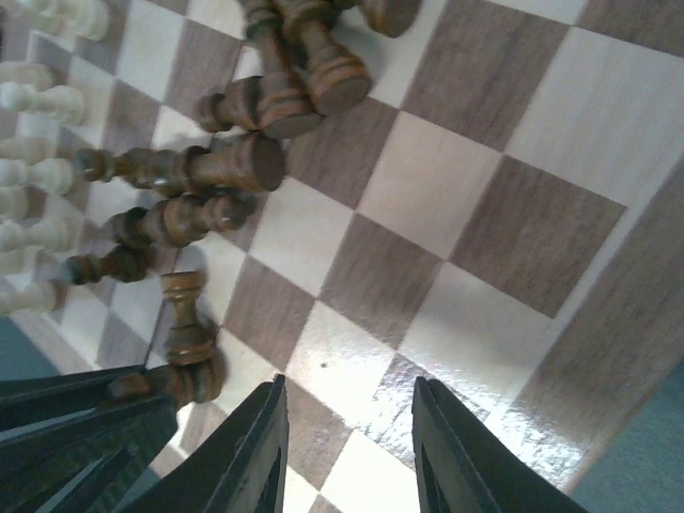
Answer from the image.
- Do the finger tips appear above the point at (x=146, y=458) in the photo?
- Yes.
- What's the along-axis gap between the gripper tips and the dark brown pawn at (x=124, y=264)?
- Approx. 7.0 centimeters.
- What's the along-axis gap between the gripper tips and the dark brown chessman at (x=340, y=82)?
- Approx. 4.1 centimeters.
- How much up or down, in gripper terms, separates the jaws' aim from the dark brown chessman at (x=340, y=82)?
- Up: 6.5 centimeters.
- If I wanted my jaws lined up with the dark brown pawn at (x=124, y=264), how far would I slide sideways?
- Left: 8.6 centimeters.
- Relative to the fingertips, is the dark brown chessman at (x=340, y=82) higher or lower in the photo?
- Higher.
